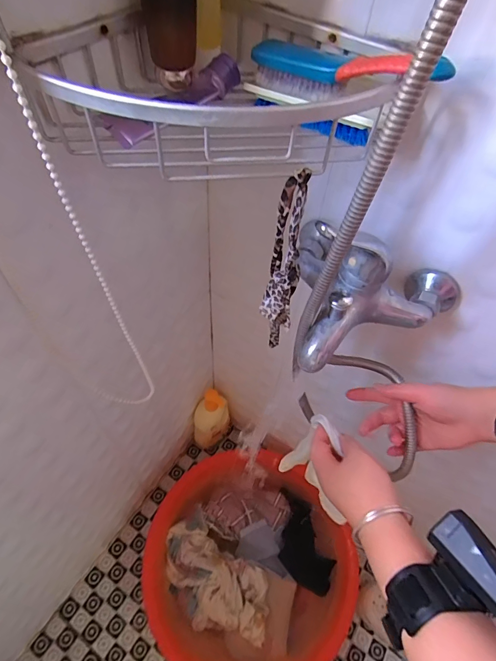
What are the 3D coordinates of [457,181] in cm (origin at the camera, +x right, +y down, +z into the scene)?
(19.2, -13.6, 33.9)

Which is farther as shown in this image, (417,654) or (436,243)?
(436,243)

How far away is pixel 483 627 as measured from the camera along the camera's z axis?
0.25 meters

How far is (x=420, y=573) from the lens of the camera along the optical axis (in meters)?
0.27

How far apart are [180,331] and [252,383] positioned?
9.04 inches

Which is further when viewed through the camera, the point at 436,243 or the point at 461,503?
the point at 461,503

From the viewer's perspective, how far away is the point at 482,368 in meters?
0.46

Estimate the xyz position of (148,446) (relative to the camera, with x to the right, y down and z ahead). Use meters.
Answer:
(-0.210, 0.244, 0.794)

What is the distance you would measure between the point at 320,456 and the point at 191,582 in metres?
0.60

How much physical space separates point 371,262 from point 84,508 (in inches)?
26.45

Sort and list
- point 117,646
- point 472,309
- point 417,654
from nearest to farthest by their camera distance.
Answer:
point 417,654 → point 472,309 → point 117,646

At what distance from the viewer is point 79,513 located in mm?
695

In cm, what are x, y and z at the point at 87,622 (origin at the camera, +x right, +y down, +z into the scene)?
(-34.1, 62.2, 80.7)

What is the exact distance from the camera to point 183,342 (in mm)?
748

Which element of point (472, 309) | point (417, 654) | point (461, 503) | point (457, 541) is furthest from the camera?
point (461, 503)

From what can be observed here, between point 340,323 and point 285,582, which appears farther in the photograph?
point 285,582

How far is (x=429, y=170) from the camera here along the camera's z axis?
34.7 cm

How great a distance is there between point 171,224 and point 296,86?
0.788ft

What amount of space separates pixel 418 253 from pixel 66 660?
39.87 inches

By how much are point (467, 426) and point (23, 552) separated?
26.15 inches

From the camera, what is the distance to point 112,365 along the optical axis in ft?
1.74

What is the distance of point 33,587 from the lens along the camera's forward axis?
694mm

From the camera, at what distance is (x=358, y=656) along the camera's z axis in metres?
0.79
